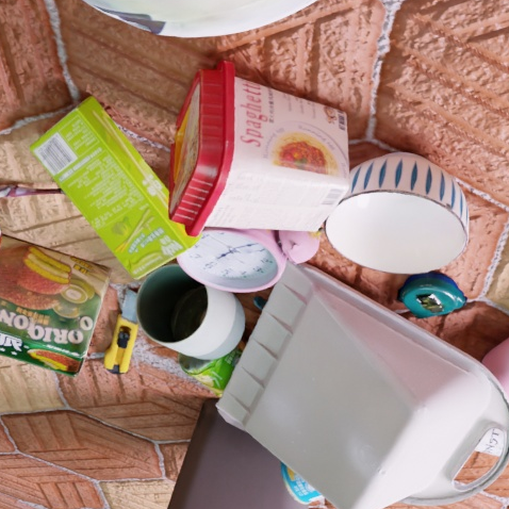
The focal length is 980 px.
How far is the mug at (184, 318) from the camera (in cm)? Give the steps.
Edges: (139, 289), (240, 342)
True size: about 11.8 cm
Apparent size = sqrt((240 - 139)^2 + (342 - 289)^2) = 114 px
Depth = focal length * true size / apparent size = 980 * 11.8 / 114 = 101.4 cm
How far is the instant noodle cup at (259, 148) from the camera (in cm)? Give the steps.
Edges: (170, 166), (350, 166)
True size: about 14.3 cm
Apparent size = 350 - 170 = 180 px
Depth = focal length * true size / apparent size = 980 * 14.3 / 180 = 77.9 cm
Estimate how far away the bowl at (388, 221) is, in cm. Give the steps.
Edges: (324, 225), (469, 225)
True size: about 12.0 cm
Apparent size = 469 - 324 = 145 px
Depth = focal length * true size / apparent size = 980 * 12.0 / 145 = 81.1 cm
